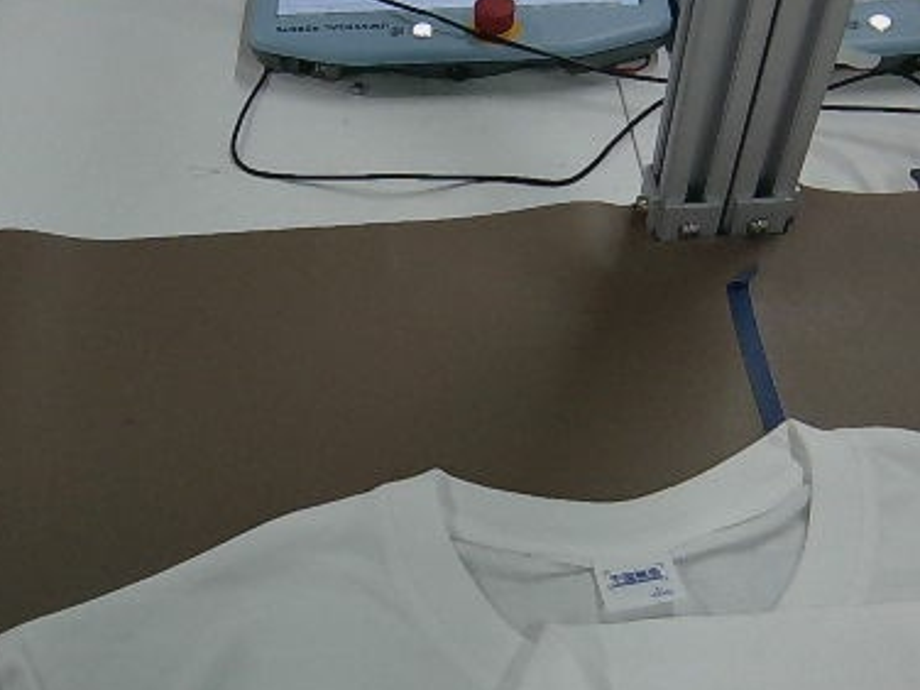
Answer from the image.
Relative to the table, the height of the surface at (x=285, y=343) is 0.0 cm.
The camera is 39.2 cm above the table.
